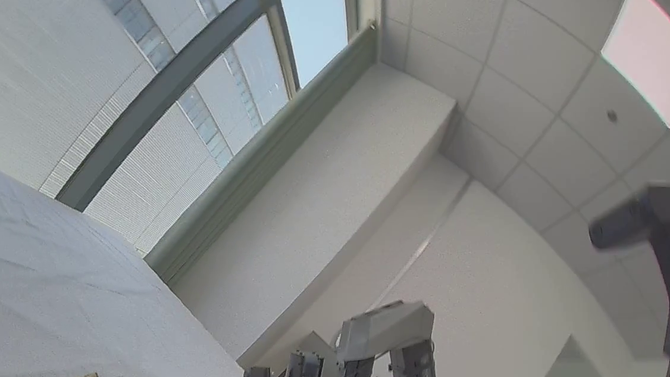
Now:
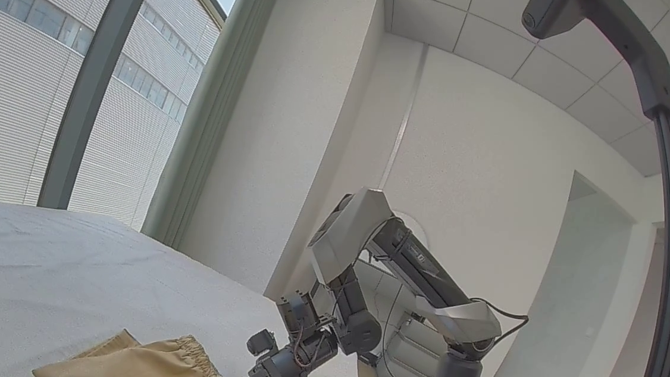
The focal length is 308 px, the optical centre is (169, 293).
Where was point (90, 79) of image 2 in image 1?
[152, 97]
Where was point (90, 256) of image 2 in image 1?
[88, 272]
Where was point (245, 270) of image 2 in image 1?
[229, 329]
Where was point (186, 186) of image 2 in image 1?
[203, 230]
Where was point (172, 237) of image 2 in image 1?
[172, 273]
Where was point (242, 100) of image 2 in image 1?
[284, 169]
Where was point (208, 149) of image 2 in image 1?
[236, 203]
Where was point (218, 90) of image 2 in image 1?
[266, 151]
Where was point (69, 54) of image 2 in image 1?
[142, 61]
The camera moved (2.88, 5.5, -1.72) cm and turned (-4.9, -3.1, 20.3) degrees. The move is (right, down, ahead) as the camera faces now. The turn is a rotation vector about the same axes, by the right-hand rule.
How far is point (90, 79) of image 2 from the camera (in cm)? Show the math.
Same point in image 1: (152, 97)
Lens distortion: too large to triangulate
Depth ≈ 131.3 cm
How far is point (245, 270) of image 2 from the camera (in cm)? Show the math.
Same point in image 1: (229, 329)
Lens distortion: small
With the camera's turn undone = (229, 329) rotated by (4.9, 3.1, -20.3) degrees = (250, 277)
Shift in y = 277 − 270 = 7 px, too small to triangulate
Depth ≈ 222.8 cm
